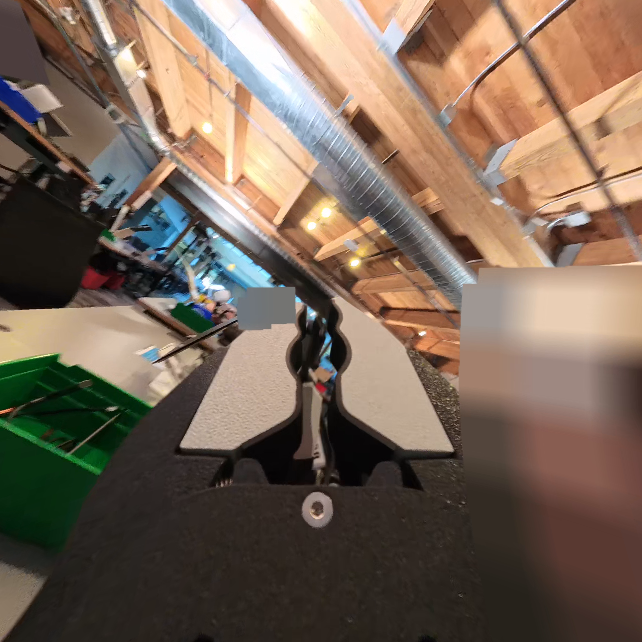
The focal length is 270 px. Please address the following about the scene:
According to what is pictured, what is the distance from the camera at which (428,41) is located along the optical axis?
2.014 meters

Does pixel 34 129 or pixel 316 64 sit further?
pixel 316 64

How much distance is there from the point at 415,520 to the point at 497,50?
2.841 m

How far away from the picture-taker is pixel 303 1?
1760mm

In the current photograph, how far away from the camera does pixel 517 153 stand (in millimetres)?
2077

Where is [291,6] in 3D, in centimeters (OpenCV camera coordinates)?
(-19.8, -212.9, 182.1)

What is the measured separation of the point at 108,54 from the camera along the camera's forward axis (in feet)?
11.057

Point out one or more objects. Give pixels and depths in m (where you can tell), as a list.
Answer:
- black cable [312,333]
- grey table [87,333]: 0.935 m
- green bin [34,486]: 0.290 m

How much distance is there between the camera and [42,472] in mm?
290

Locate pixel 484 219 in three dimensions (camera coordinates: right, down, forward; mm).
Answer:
(1430, -887, 2363)

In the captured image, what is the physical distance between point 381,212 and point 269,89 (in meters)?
1.365

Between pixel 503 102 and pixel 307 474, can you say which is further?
pixel 503 102

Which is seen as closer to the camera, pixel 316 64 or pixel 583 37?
pixel 583 37

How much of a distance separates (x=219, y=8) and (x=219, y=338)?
2440 mm

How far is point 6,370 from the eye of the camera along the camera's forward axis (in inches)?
14.34

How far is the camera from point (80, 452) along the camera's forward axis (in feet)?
1.443

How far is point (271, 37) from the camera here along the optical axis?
206.2 centimetres

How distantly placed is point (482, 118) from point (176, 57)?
4.361 metres
